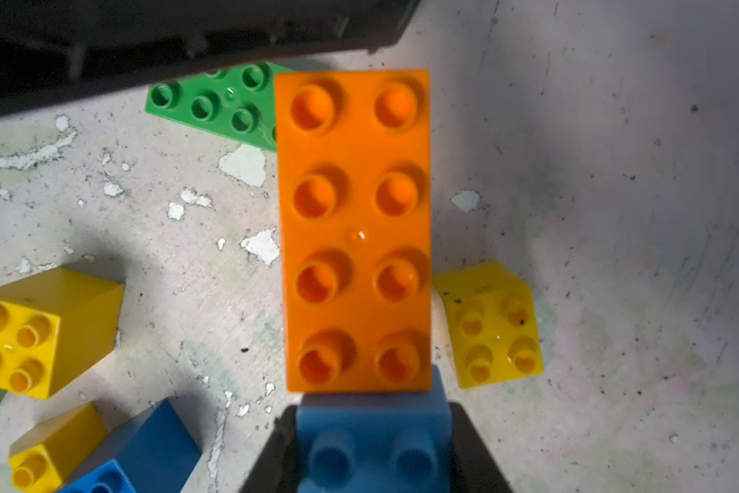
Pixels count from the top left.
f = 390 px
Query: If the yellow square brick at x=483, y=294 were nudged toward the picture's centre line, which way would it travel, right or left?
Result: Left
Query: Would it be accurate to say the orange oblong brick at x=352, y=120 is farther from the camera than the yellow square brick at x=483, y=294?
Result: No
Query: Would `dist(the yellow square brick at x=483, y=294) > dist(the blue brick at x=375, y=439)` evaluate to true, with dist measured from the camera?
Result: Yes
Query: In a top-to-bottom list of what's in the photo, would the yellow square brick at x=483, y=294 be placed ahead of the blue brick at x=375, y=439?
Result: Yes
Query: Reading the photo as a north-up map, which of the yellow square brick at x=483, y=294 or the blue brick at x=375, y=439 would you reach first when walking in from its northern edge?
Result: The yellow square brick
